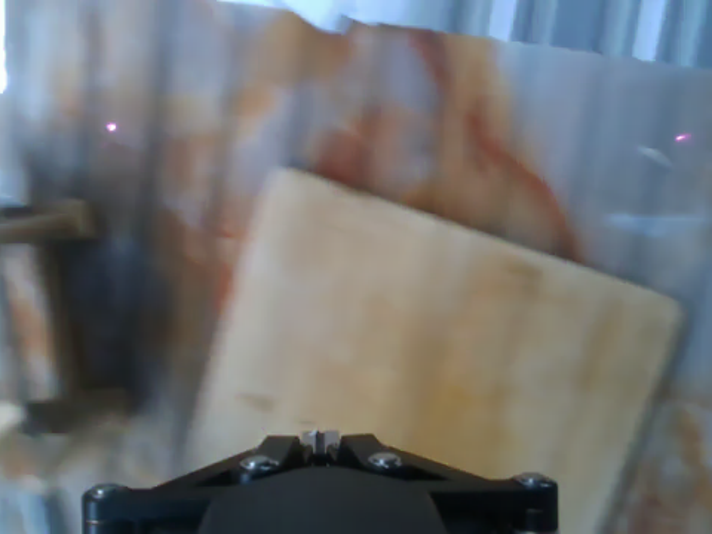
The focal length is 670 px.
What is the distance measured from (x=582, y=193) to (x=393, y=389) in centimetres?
15.3

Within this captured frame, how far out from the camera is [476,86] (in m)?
0.375

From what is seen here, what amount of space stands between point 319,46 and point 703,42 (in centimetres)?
21.0

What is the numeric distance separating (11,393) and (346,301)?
21.0 cm

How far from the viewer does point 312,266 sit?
1.210ft

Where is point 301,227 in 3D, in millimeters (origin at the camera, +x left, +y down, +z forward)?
(30, -22, 366)

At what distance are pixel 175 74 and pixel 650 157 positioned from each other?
0.269m

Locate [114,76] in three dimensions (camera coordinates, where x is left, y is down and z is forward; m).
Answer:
(0.136, -0.107, 0.373)

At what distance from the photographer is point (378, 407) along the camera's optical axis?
38.0cm

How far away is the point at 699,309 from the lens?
391 mm

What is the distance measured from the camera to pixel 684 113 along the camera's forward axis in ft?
1.237

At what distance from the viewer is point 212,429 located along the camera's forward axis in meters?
0.380

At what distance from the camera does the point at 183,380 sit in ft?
1.299

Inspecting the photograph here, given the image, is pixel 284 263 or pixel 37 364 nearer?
pixel 284 263

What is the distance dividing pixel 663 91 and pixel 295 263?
0.733 feet

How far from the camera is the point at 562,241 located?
38.5cm

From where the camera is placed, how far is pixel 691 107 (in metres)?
0.376

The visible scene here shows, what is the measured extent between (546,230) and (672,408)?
128 mm

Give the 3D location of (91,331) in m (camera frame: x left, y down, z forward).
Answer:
(0.156, 0.038, 0.392)
